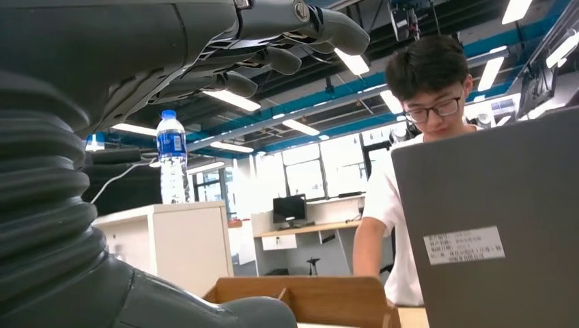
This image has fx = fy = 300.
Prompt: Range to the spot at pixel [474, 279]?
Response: 28.0 cm

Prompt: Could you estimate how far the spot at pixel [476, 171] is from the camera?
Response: 27.4 cm

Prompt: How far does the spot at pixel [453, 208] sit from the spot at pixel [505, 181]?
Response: 5.0 cm

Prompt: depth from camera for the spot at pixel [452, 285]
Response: 28.7 cm

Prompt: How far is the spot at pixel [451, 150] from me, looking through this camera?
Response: 27.9 cm

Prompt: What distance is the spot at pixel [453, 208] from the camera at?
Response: 28.2 cm

